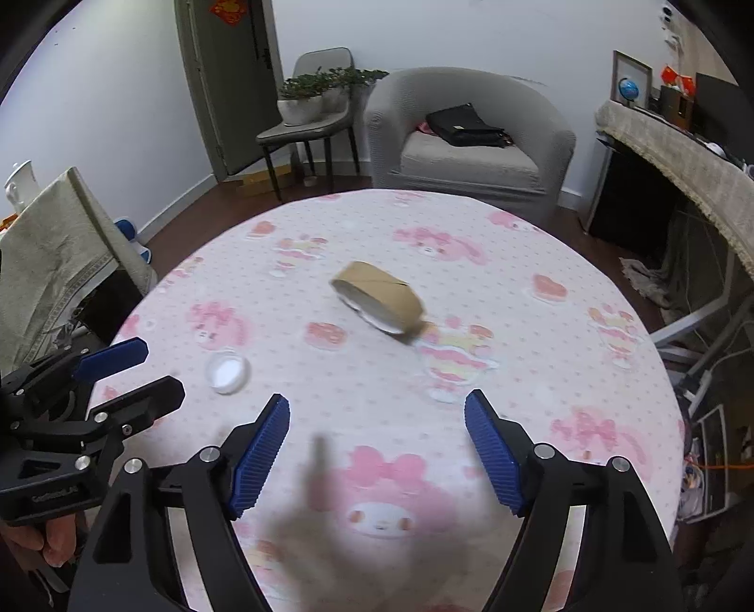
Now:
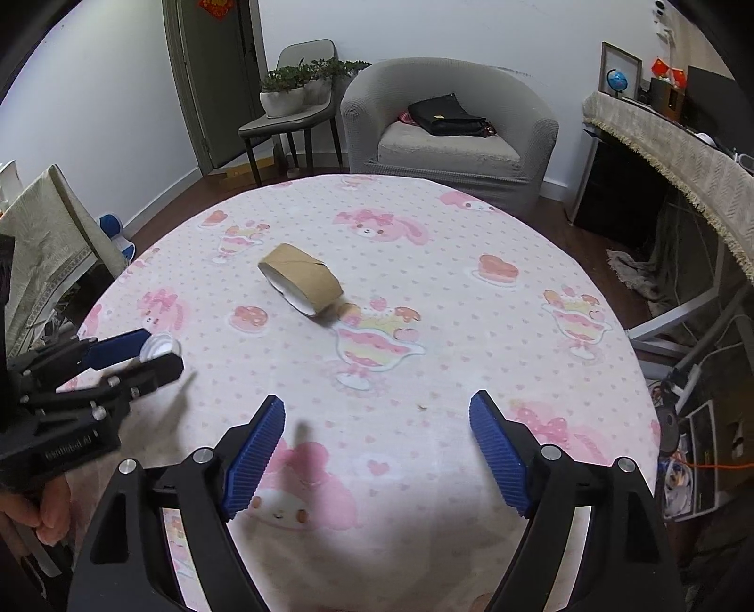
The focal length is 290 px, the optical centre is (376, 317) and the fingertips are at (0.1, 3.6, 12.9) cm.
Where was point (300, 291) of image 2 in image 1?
[386, 311]
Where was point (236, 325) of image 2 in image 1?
[311, 341]
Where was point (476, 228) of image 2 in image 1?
[525, 248]
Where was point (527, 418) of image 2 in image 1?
[584, 421]
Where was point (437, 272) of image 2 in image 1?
[499, 292]
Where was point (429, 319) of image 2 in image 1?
[499, 336]
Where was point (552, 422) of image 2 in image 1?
[603, 423]
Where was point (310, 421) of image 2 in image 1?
[406, 434]
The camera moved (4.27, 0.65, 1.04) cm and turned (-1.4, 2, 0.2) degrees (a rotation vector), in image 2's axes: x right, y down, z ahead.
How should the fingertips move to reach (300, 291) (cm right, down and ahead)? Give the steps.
Match in image 1: (386, 311)
Lens distortion: small
Without the rotation = (386, 311) rotated by (1.4, -2, -0.2) degrees = (376, 304)
Disparity in x = 376 - 300 = 76 px
Pixels from centre = 376 - 376 = 0 px
Depth = (focal length * move right - pixels from centre * move ahead) / disparity = (290 * 4.27 - 0 * 1.04) / 76 = (1238.3 - 0) / 76 = 1238.3 / 76 = 16.3 cm
Right of the camera = (x - centre x) * depth / focal length = (300 - 376) * 16.3 / 290 = -4.3 cm
Down from the camera = (y - centre y) * depth / focal length = (291 - 317) * 16.3 / 290 = -1.5 cm
Offset = (right, down, depth) - fingertips = (-4.3, -1.5, 16.3) - (0.1, 3.6, 12.9) = (-4.4, -5.1, 3.4) cm
Would the fingertips close on that exact spot? no
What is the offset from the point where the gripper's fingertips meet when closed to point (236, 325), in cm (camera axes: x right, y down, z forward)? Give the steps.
Match in image 1: (311, 341)
Lens distortion: too large to triangulate
Depth ~ 17.4 cm
Right of the camera ~ -9.2 cm
Down from the camera ~ 0.5 cm
Offset = (right, down, depth) - fingertips = (-9.2, 0.5, 17.4) - (0.1, 3.6, 12.9) = (-9.3, -3.1, 4.5) cm
Would the fingertips close on that exact spot? no
